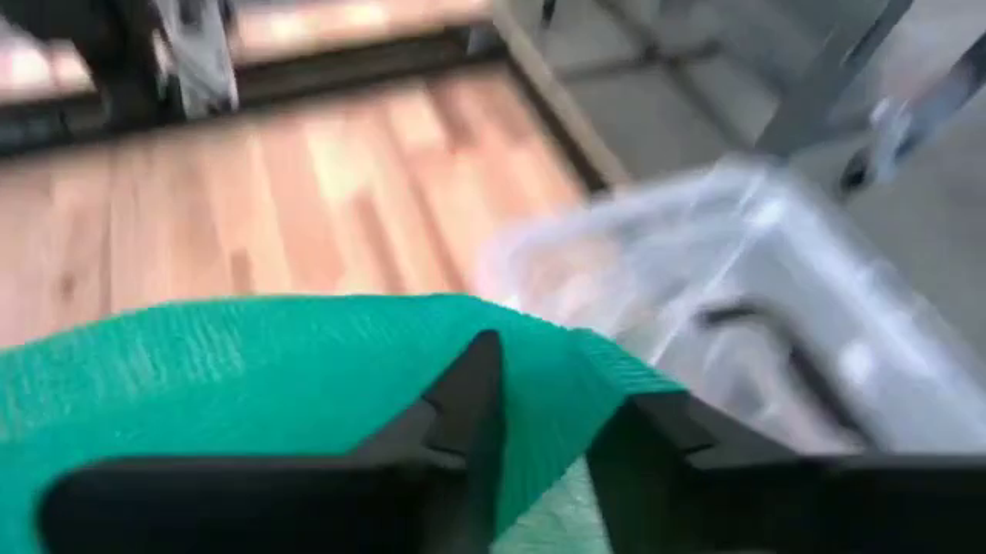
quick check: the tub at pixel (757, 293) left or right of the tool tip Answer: Right
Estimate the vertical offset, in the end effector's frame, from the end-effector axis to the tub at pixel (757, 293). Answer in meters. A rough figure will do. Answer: Down: 0.05 m
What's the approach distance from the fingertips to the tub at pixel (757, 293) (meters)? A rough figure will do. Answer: 0.15 m
